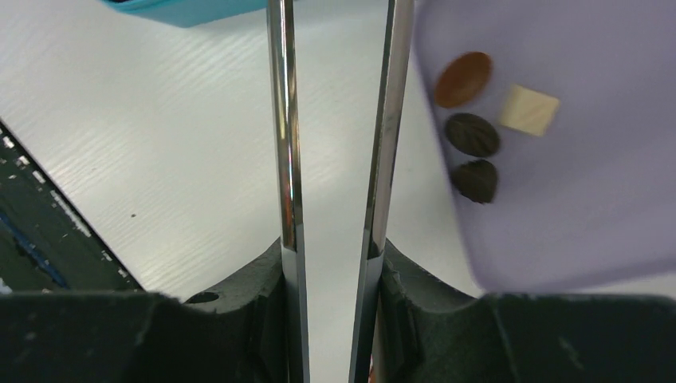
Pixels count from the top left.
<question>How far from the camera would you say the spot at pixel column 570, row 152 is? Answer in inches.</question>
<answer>8.6 inches or so.</answer>
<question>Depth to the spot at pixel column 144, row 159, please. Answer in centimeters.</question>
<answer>That's 26.4 centimeters.</answer>
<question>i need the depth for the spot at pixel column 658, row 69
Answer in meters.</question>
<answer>The camera is 0.199 meters from the spot at pixel column 658, row 69.</answer>
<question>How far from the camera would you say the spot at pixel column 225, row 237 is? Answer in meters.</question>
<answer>It's about 0.276 meters away.</answer>
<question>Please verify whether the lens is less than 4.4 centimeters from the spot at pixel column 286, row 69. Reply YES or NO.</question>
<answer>NO</answer>
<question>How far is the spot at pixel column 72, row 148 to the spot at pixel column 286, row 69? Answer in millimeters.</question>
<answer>Around 272 millimeters.</answer>
